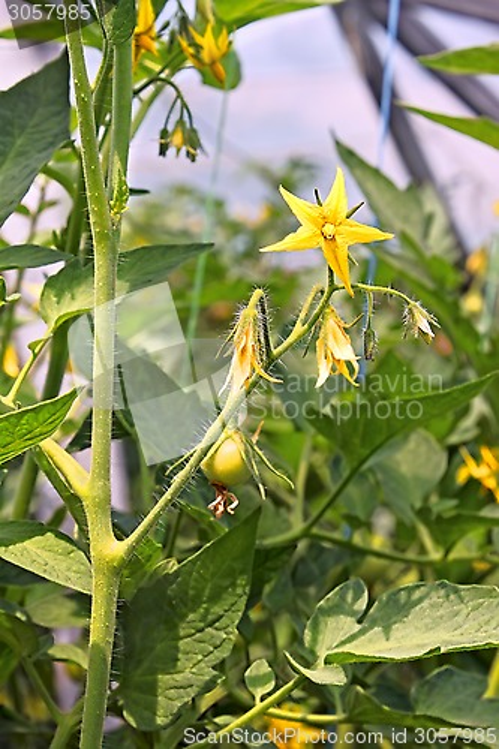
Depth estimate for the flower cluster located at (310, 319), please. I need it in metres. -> Approx. 0.374 m
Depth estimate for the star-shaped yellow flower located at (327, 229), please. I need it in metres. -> Approx. 0.380 m
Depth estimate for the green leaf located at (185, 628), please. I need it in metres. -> Approx. 0.417 m
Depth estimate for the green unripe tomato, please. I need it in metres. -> Approx. 0.380 m
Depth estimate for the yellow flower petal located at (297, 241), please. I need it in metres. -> Approx. 0.380 m
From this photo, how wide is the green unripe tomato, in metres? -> Approx. 0.012 m
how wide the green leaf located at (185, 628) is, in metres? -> Approx. 0.028 m
